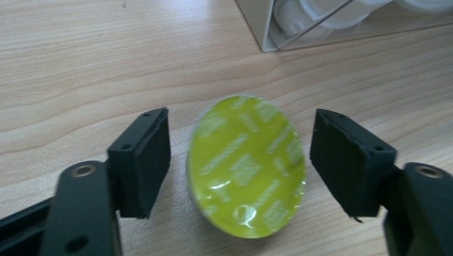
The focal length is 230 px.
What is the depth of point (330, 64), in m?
0.164
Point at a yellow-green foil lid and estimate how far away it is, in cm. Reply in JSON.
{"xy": [246, 164], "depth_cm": 8.6}
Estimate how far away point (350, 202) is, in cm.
7.7
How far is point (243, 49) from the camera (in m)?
0.161
